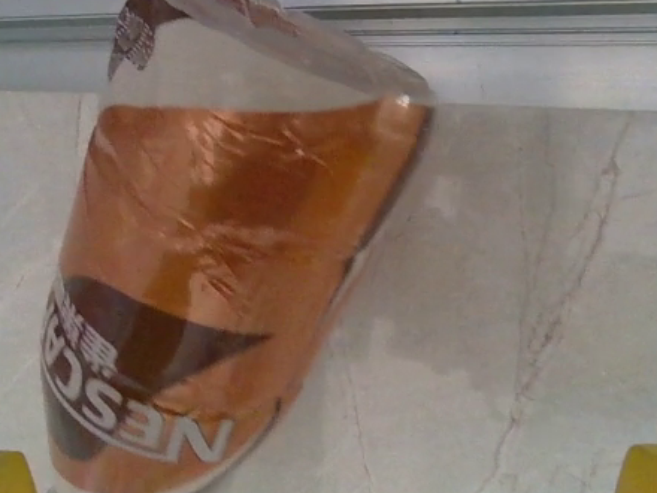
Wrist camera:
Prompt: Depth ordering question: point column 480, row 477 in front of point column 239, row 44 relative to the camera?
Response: No.

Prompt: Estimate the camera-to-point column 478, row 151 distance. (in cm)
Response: 13.5 cm.

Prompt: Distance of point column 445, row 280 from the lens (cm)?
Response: 14.1 cm.

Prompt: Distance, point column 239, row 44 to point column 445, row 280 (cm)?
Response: 8.0 cm.

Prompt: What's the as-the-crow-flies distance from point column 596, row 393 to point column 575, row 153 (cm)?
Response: 5.5 cm.

